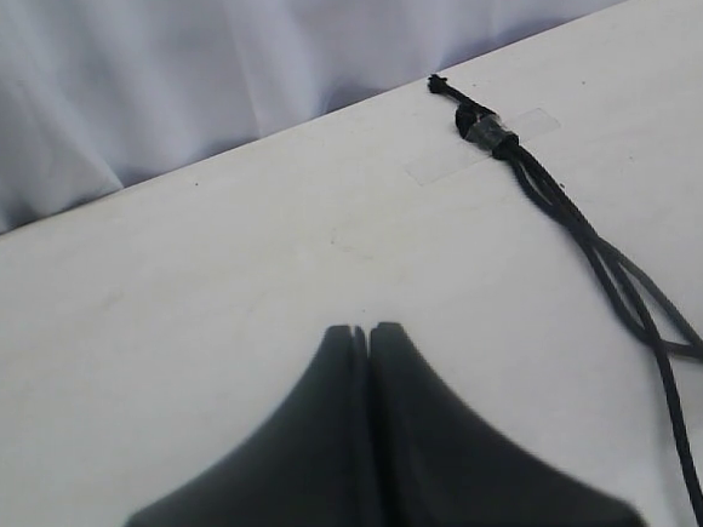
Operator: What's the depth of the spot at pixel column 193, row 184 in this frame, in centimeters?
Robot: 54.2
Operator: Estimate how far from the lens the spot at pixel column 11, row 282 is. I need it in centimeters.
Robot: 49.5
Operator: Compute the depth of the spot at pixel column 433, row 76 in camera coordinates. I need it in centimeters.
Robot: 58.4
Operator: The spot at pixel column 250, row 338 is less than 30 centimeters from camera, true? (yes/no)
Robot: no
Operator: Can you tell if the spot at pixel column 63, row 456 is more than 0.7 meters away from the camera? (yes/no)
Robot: no
